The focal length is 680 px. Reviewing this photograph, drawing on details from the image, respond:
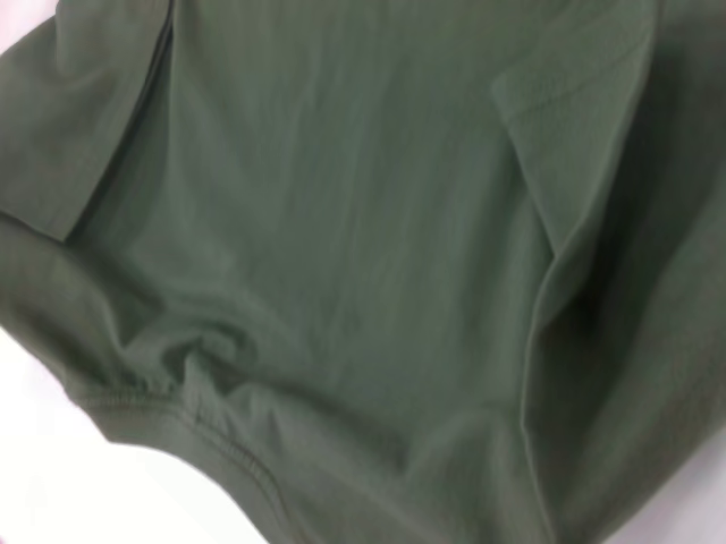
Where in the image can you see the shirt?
[363, 226]

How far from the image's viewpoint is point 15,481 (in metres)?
0.437
